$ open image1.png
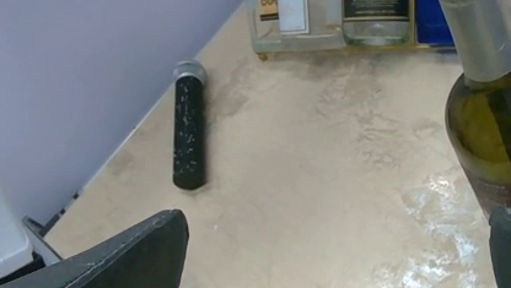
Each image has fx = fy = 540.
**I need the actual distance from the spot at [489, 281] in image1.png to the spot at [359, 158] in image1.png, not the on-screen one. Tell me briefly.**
Estimated: 20.4 centimeters.

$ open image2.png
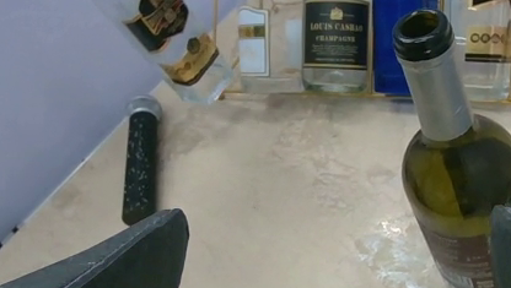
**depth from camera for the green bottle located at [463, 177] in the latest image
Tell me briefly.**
28.5 centimeters from the camera.

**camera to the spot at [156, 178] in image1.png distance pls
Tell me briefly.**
Close to 76.5 centimeters.

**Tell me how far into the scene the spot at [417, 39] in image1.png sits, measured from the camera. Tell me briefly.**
59.0 centimeters, roughly.

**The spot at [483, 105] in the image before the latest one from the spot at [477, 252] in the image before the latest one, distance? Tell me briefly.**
21.3 centimeters or so.

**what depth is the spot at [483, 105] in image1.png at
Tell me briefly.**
27.4 centimeters from the camera.

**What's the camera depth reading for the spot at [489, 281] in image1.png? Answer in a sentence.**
The depth is 41.9 centimeters.

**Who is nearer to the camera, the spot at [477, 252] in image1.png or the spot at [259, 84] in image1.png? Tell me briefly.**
The spot at [477, 252] in image1.png, I think.

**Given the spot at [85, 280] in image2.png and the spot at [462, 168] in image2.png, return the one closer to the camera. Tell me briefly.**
The spot at [85, 280] in image2.png.

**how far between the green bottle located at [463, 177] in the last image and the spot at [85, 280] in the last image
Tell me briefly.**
Close to 23.6 centimeters.

